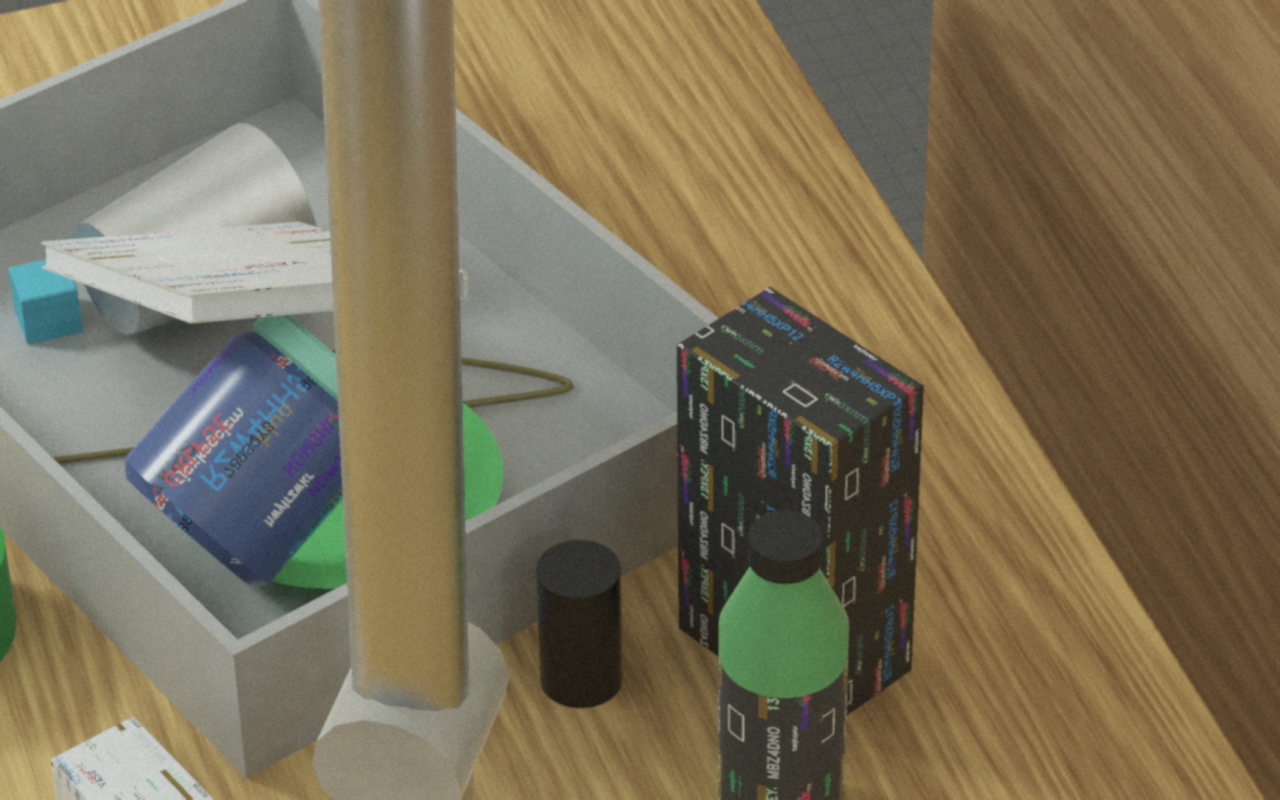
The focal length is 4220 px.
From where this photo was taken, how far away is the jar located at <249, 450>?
Approx. 184 cm
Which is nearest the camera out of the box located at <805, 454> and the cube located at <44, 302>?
The box
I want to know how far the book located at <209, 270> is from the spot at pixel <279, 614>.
Approx. 16 cm
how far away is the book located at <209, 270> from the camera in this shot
Approx. 188 cm
